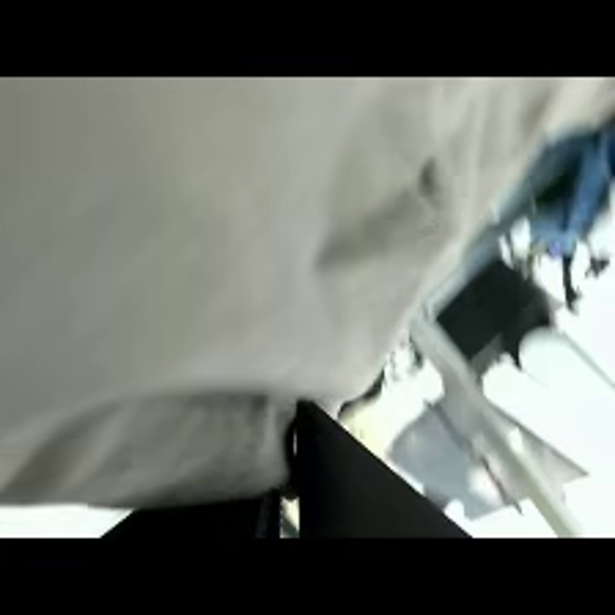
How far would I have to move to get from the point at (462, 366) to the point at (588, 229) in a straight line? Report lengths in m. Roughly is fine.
about 0.39 m
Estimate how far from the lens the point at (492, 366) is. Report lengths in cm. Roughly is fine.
about 67 cm
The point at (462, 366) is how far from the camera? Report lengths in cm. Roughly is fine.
about 49 cm
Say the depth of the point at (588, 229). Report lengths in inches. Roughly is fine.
about 30 in
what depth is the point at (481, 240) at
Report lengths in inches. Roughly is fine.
about 26 in
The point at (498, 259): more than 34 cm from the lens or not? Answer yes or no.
yes
